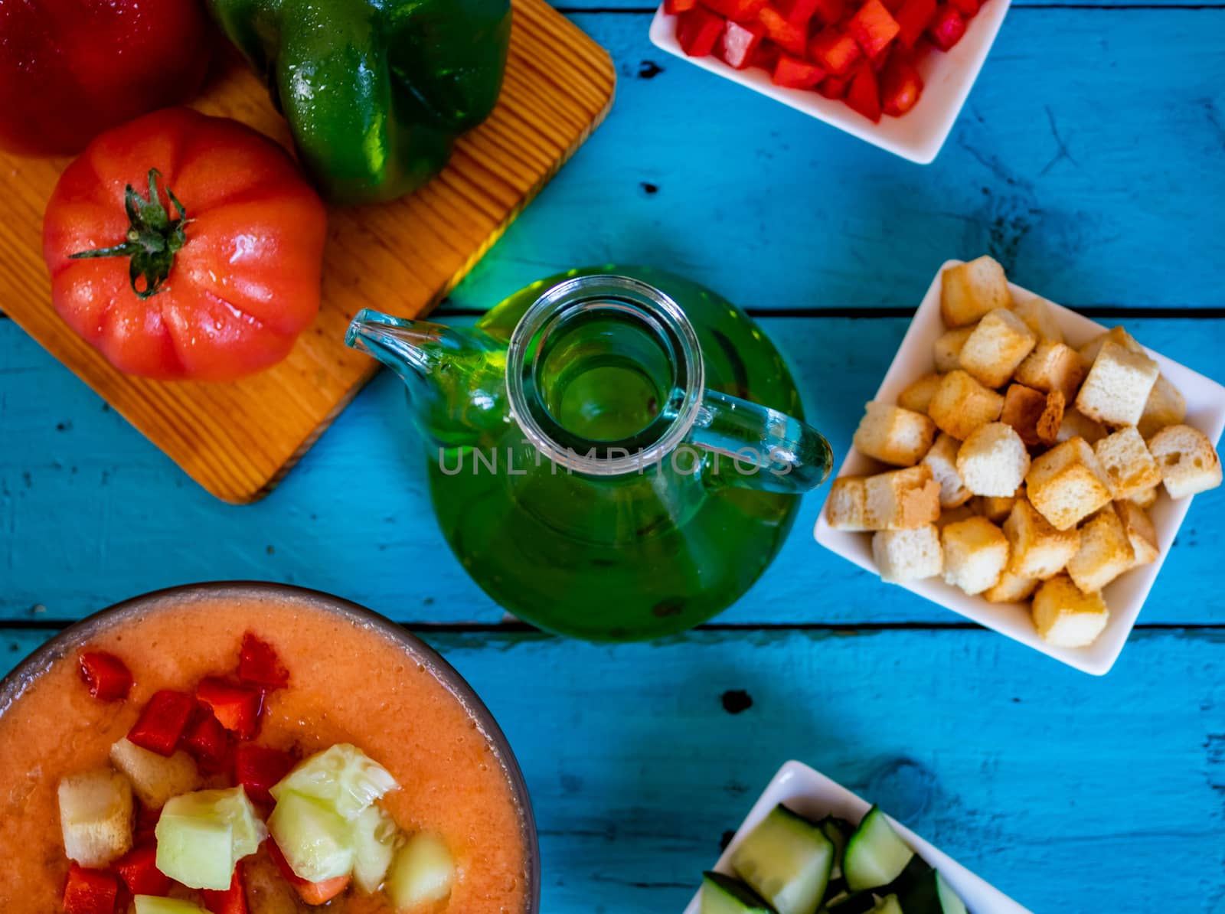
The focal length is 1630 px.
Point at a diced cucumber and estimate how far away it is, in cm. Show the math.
Pixel: (340, 779)
Endpoints: (273, 787), (398, 785)
Apparent size = √((398 - 273)² + (787 - 785)²) = 125 px
Physical size ≈ 3.1 cm
Depth = focal length · physical size / apparent size = 1630 · 3.1 / 125 = 40.4 cm
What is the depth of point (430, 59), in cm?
47.8
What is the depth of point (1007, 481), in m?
0.500
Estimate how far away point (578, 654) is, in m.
0.538
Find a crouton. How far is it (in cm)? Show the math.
Pixel: (96, 816)
Endpoints: (95, 769), (97, 866)
Apparent size = √((97 - 95)² + (866 - 769)²) = 97 px
Physical size ≈ 2.4 cm
Depth = focal length · physical size / apparent size = 1630 · 2.4 / 97 = 40.3 cm
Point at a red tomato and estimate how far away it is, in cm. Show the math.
Pixel: (202, 257)
Endpoints: (50, 199), (318, 297)
Apparent size = √((318 - 50)² + (297 - 199)²) = 285 px
Physical size ≈ 8.3 cm
Depth = focal length · physical size / apparent size = 1630 · 8.3 / 285 = 47.5 cm
